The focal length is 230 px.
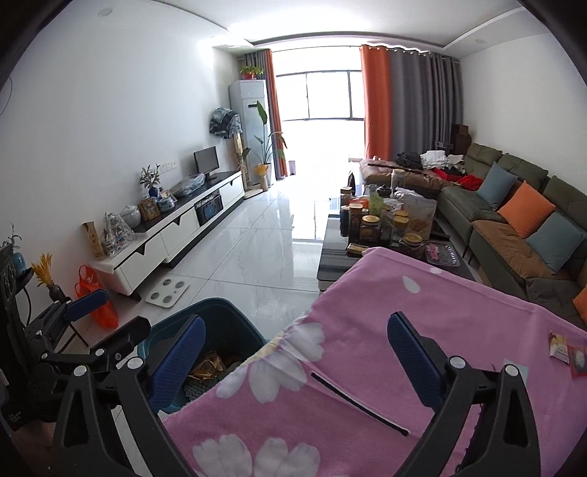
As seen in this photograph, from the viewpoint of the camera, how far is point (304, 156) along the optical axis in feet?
13.642

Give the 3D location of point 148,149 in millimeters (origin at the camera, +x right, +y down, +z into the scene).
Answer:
(-1359, -967, 1577)

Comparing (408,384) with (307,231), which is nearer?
(408,384)

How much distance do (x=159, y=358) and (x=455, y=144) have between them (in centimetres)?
374.9

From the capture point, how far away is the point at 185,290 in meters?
1.436

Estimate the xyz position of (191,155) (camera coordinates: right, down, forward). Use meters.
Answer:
(-1.203, -1.139, 2.226)

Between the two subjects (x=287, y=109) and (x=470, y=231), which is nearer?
(x=470, y=231)

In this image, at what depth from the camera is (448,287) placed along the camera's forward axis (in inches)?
11.72

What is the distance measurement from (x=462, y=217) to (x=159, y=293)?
7.913 ft

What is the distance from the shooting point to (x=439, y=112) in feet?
7.965

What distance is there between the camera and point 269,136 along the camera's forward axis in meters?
3.064

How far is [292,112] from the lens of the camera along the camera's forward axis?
394.8cm

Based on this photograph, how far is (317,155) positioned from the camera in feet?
13.694

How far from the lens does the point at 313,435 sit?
157mm

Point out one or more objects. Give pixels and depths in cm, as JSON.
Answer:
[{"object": "pink blanket", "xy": [459, 330], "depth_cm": 23.0}, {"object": "thin dark stick", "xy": [359, 406], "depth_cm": 17.7}]

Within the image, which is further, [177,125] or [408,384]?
[177,125]

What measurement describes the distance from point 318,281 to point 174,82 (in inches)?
99.65

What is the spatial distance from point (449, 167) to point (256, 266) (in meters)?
2.466
